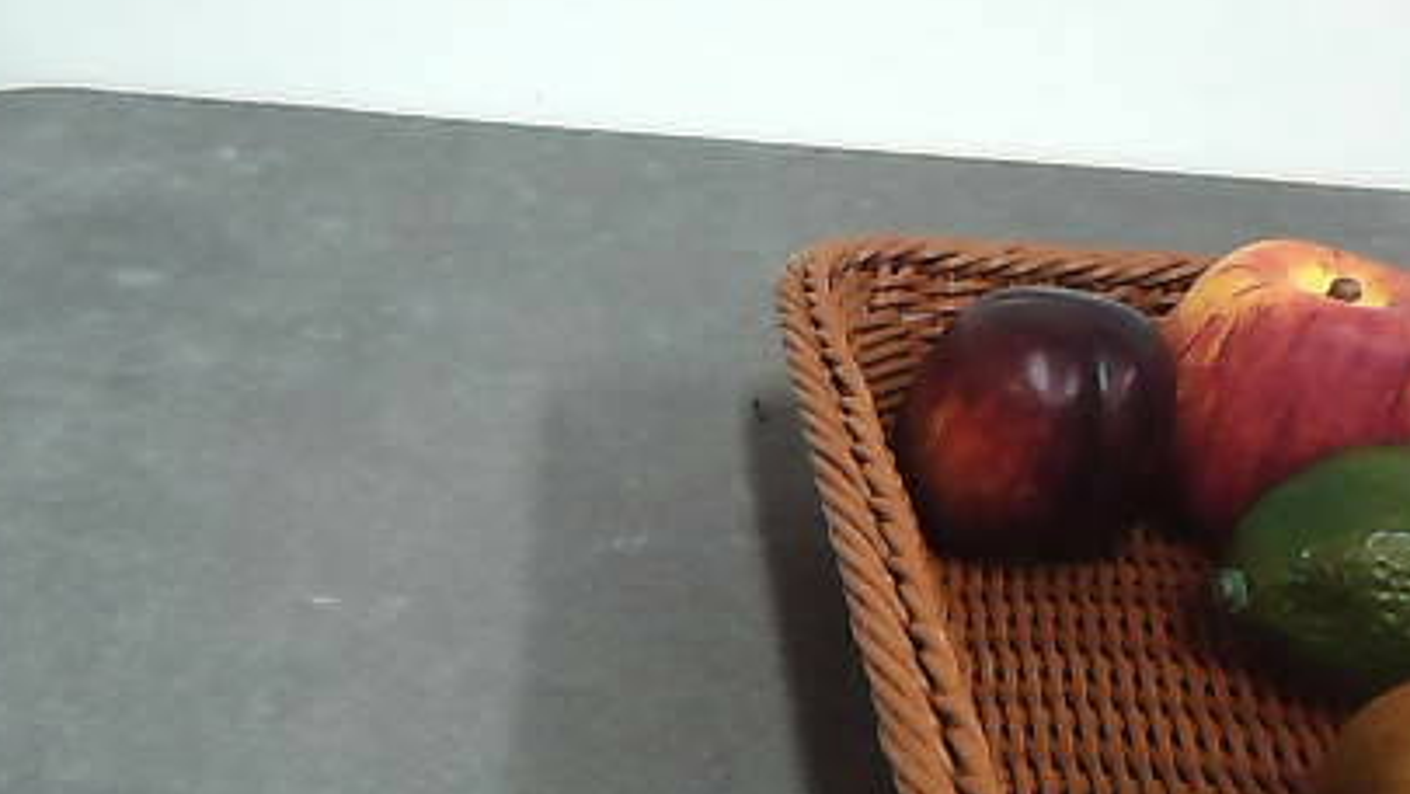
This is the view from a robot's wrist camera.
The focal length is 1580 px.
need distance the basket at (1098, 767) to the dark purple fruit at (1035, 412) 8.5 cm
How wide do my fingers need to spread to hold the dark purple fruit at (1035, 412)? 6.1 cm
